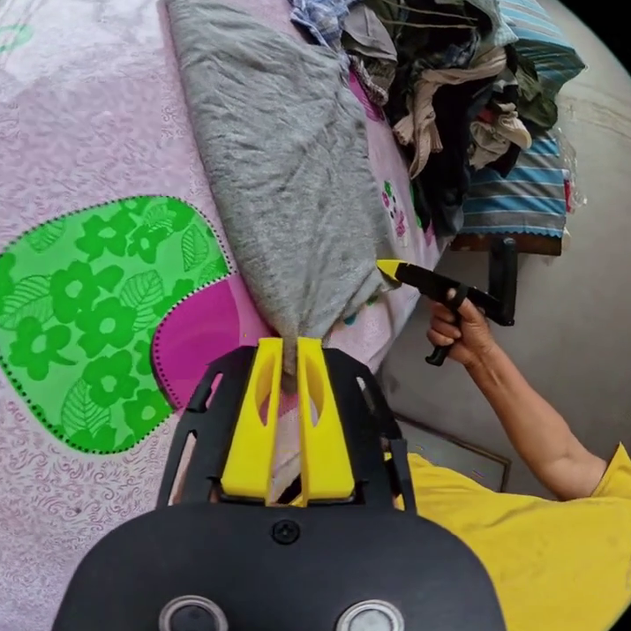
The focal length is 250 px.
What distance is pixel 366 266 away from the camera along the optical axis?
336 mm

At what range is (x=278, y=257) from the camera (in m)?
0.194

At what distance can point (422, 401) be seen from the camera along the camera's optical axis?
232.5 cm

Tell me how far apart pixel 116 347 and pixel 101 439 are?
0.185ft

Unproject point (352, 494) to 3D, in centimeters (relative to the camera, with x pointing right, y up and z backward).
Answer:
(1.3, -5.1, -6.0)

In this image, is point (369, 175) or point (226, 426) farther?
point (369, 175)

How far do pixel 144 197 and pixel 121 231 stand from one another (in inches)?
1.10

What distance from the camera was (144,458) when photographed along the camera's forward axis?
11.8 centimetres

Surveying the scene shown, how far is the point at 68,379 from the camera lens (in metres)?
0.085

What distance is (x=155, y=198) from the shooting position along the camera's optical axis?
13.1 centimetres

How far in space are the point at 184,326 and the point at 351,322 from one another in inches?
9.37

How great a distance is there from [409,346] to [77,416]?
238.1 centimetres

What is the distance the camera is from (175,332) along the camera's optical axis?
0.147 m

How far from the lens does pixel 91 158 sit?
3.66 inches

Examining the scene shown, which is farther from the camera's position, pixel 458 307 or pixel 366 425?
pixel 458 307

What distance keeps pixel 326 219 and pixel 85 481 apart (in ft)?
1.040

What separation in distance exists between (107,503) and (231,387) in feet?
0.412

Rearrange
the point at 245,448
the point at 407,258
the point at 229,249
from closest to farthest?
the point at 245,448 → the point at 229,249 → the point at 407,258

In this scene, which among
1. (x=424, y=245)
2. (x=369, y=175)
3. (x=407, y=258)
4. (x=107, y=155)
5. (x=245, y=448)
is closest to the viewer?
(x=245, y=448)

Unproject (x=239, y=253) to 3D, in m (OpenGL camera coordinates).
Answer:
(-0.055, 0.047, -0.177)

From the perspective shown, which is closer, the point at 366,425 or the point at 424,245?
the point at 366,425

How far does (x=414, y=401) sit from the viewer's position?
238.7 centimetres

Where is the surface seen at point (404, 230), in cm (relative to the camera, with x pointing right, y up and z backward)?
(21.3, 20.1, -56.2)
